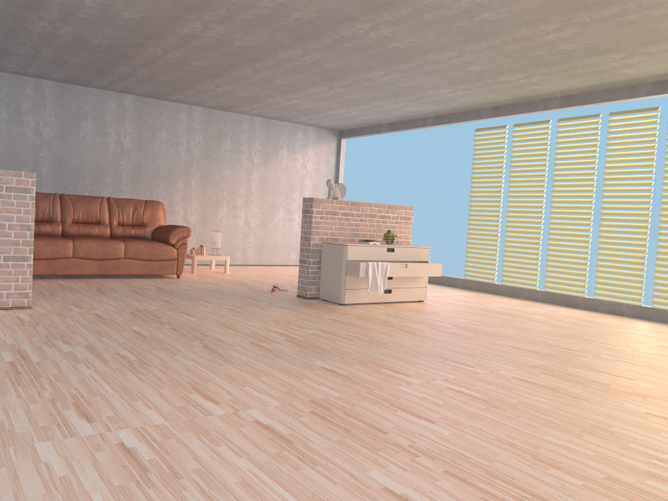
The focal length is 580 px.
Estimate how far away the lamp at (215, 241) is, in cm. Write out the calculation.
Opposite edges: (215, 230), (215, 249)
Real span: about 26.8 cm
Span in the image = 249 - 230 = 19 px
Depth = focal length * real span / span in the image = 580 * 26.8 / 19 = 818.1 cm
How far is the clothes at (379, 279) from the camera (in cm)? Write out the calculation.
Opposite edges: (381, 262), (381, 295)
Real span: about 32.8 cm
Span in the image = 295 - 262 = 33 px
Depth = focal length * real span / span in the image = 580 * 32.8 / 33 = 576.5 cm
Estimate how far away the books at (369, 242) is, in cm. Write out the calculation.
Opposite edges: (358, 241), (380, 243)
Real span: about 23.4 cm
Span in the image = sqrt((380 - 358)^2 + (243 - 241)^2) = 22 px
Depth = focal length * real span / span in the image = 580 * 23.4 / 22 = 616.9 cm
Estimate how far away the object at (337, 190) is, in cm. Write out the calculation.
Opposite edges: (330, 179), (330, 199)
Real span: about 21.6 cm
Span in the image = 199 - 179 = 20 px
Depth = focal length * real span / span in the image = 580 * 21.6 / 20 = 626.4 cm
